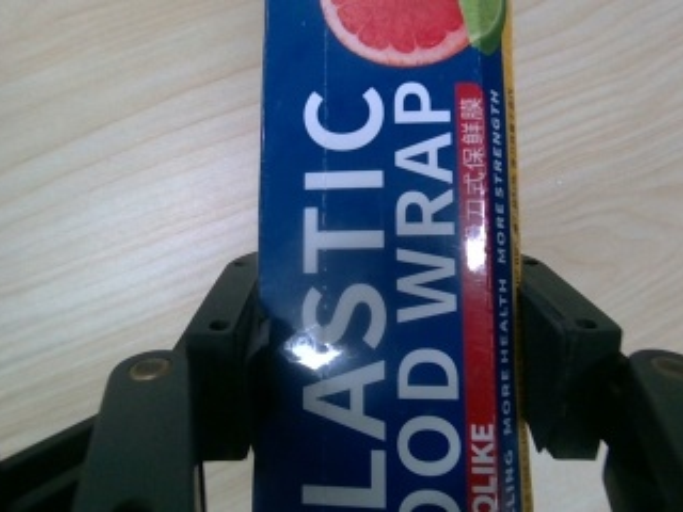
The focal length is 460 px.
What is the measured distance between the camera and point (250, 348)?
7.8 cm

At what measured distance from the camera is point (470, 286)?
8.1 cm

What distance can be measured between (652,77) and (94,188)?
245 millimetres

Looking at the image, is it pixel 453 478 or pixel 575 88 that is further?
pixel 575 88

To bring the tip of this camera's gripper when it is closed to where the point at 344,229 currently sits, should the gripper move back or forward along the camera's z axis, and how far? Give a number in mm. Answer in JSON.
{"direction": "back", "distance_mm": 28}

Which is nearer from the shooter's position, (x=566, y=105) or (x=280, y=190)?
(x=280, y=190)

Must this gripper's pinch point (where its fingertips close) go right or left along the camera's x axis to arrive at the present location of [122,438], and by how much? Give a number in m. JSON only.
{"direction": "left", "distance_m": 0.035}

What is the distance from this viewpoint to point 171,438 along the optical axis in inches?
2.16

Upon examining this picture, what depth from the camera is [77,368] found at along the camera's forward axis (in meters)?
0.18

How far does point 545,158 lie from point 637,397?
0.524ft

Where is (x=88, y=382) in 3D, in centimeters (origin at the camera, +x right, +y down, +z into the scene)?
(-10.0, 5.0, 18.1)

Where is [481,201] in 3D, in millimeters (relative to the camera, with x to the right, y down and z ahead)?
(25, -10, 83)

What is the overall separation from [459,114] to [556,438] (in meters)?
0.06

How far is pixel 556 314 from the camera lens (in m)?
0.08

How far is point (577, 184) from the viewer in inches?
8.05

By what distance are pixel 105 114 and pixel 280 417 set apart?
15.4 cm

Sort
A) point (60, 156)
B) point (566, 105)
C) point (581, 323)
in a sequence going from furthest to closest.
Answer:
point (566, 105)
point (60, 156)
point (581, 323)

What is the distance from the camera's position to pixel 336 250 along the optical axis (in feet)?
0.28

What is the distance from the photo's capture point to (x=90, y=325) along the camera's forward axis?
18.0 centimetres

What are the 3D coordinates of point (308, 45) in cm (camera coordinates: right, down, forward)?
(-0.6, -4.1, 9.0)

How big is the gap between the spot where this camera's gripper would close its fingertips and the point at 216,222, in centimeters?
9.6

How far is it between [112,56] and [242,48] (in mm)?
51

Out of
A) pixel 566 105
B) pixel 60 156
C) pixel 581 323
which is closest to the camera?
pixel 581 323

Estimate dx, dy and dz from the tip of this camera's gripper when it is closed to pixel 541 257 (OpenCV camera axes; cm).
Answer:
(7.8, -0.6, 9.0)

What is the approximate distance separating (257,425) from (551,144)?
0.592 feet

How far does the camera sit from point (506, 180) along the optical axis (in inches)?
3.36

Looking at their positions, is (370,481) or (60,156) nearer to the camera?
(370,481)
